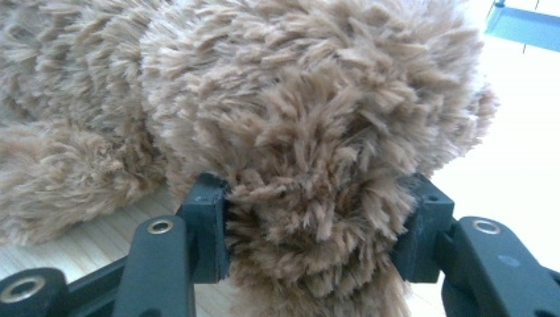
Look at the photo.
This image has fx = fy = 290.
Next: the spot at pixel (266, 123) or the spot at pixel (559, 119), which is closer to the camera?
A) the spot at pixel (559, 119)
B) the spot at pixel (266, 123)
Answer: B)
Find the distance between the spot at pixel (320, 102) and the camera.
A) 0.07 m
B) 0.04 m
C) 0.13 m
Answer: A)
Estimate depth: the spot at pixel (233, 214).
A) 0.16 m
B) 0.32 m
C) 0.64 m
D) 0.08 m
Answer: D)
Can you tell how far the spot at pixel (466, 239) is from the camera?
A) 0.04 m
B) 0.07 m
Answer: B)
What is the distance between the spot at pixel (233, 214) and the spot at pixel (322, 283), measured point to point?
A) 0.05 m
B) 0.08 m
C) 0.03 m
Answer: C)
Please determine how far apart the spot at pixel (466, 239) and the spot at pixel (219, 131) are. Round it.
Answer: 0.07 m
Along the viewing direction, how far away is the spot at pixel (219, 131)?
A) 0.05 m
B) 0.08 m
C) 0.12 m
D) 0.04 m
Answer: B)
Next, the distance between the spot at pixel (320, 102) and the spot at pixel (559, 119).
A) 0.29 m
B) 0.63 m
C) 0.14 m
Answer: A)
